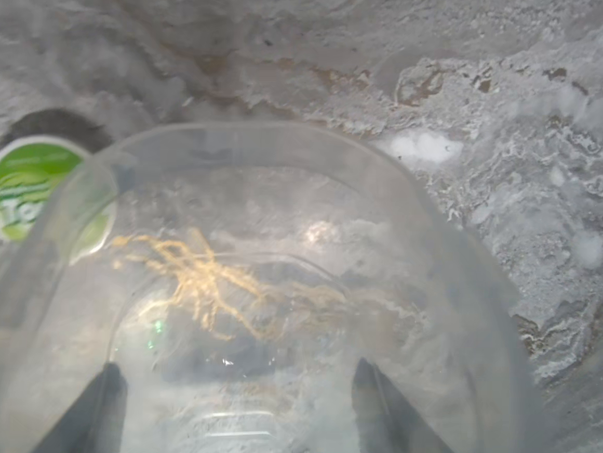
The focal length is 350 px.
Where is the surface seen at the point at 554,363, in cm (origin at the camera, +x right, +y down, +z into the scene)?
(13.9, 6.9, 23.2)

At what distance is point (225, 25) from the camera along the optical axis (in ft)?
0.396

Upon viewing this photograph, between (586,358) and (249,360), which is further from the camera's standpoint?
(586,358)

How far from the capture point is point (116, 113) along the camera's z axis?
0.390ft

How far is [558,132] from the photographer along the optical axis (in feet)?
0.591

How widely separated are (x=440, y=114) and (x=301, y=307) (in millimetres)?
100

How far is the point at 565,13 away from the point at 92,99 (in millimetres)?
197

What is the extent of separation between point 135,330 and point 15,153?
82 millimetres

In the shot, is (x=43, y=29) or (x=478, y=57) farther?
(x=478, y=57)

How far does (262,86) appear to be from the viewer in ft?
0.433

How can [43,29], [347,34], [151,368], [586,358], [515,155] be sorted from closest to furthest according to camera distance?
[43,29]
[347,34]
[151,368]
[515,155]
[586,358]

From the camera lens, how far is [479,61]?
6.16 inches

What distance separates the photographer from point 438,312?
0.191m

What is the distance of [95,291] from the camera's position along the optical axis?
0.135m

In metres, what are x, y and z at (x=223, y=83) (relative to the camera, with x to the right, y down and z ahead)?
(-0.031, -0.051, 0.127)

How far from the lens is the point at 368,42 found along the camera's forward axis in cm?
13.9

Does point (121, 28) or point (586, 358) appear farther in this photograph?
point (586, 358)

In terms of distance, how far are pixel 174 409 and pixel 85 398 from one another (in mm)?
92

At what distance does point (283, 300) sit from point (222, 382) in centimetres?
4.8

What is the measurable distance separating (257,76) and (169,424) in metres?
0.156

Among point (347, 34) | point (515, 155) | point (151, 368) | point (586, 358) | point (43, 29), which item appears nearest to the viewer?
point (43, 29)

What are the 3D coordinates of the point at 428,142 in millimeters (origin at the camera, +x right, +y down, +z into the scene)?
(54, -35, 162)

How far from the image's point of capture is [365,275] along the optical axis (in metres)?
0.171
